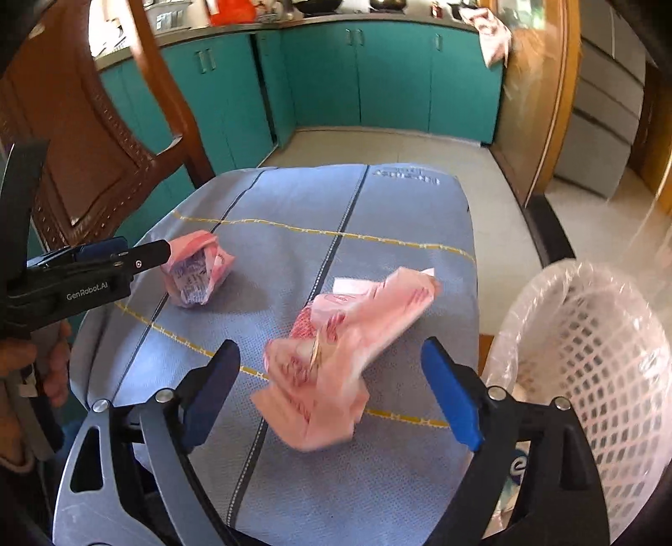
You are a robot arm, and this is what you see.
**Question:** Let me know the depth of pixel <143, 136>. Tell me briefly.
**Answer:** About 50.5 centimetres from the camera.

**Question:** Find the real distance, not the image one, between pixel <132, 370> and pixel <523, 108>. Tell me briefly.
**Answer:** Looks like 151.2 centimetres.

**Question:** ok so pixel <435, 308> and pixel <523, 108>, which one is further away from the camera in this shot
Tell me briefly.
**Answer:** That would be pixel <523, 108>.

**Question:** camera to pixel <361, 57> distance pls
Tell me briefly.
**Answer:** 104.8 centimetres or so.

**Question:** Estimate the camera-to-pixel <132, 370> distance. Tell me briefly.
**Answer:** That's 18.3 centimetres.

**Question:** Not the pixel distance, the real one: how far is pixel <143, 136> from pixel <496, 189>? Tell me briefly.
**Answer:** About 140.6 centimetres apart.

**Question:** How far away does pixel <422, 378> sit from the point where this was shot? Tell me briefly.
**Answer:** Somewhere near 16.1 centimetres.

